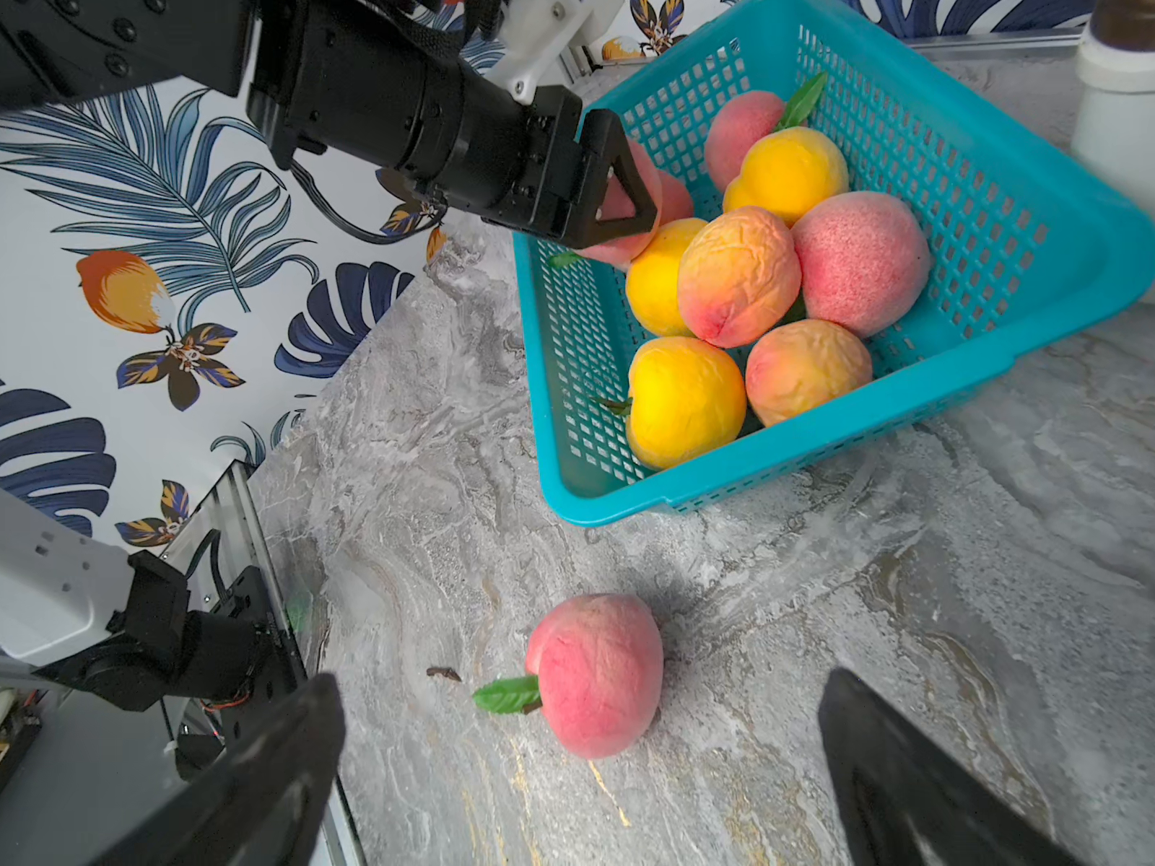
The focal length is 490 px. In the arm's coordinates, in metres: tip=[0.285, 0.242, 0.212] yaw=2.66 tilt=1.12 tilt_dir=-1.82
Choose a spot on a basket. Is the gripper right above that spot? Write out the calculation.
Basket: at (1048, 254)
Going straight down, the gripper lands at: (763, 749)
Error right in the image ≈ 0.166 m
Error up in the image ≈ 0.162 m
Image right, in the arm's axes = (cos(yaw), sin(yaw)) = (cos(2.66), sin(2.66)) = (-0.886, 0.463)
Image up, in the arm's axes = (-sin(yaw), cos(yaw)) = (-0.463, -0.886)
Move = error right × image right + error up × image up = 0.166 × (-0.886, 0.463) + 0.162 × (-0.463, -0.886) = (-0.222, -0.067) m
Target = tip + move = (0.285, 0.242) + (-0.222, -0.067) = (0.063, 0.175) m
Distance to move = √((-0.222)² + (-0.067)²) = 0.232 m
Lined up (within 0.02 m)? 0.232 ≥ 0.02, so no
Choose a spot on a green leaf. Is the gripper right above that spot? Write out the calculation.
Green leaf: at (504, 696)
Going straight down, the gripper lands at: (763, 749)
Error right in the image ≈ -0.115 m
Error up in the image ≈ 0.022 m
Image right, in the arm's axes = (cos(yaw), sin(yaw)) = (cos(2.66), sin(2.66)) = (-0.886, 0.463)
Image up, in the arm's axes = (-sin(yaw), cos(yaw)) = (-0.463, -0.886)
Move = error right × image right + error up × image up = -0.115 × (-0.886, 0.463) + 0.022 × (-0.463, -0.886) = (0.092, -0.073) m
Target = tip + move = (0.285, 0.242) + (0.092, -0.073) = (0.377, 0.169) m
Distance to move = √(0.092² + (-0.073)²) = 0.117 m
Lined up (within 0.02 m)? 0.117 ≥ 0.02, so no
